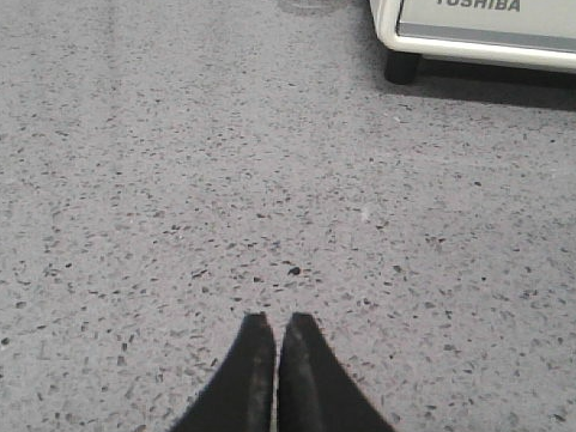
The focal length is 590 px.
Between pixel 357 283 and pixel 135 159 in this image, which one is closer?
pixel 357 283

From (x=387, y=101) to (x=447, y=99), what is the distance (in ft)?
0.109

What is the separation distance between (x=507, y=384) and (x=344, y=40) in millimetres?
260

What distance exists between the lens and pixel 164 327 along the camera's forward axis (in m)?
0.172

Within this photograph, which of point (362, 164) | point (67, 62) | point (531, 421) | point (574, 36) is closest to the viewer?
point (531, 421)

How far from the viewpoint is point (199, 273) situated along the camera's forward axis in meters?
0.191

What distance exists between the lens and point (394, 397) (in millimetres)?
160

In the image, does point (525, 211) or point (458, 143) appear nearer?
point (525, 211)

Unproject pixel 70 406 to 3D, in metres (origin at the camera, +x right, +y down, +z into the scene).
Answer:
(-0.055, 0.048, 0.150)

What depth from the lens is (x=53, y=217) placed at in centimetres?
20.7

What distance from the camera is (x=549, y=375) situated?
0.558 feet

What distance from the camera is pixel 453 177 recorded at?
249 mm

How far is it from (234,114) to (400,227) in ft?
0.347

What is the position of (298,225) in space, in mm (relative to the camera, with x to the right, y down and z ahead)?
(4, 3, 215)

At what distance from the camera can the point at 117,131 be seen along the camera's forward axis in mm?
258

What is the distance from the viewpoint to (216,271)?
0.192m

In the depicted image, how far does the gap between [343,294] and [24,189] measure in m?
0.124

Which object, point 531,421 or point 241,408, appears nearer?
point 241,408

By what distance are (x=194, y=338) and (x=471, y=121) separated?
188 mm

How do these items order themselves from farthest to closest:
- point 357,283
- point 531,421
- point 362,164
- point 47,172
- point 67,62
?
1. point 67,62
2. point 362,164
3. point 47,172
4. point 357,283
5. point 531,421

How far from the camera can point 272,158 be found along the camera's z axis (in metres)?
0.250

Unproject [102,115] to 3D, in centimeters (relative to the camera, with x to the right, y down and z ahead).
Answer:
(-8.5, -4.6, 26.8)

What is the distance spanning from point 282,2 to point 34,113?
22.0cm
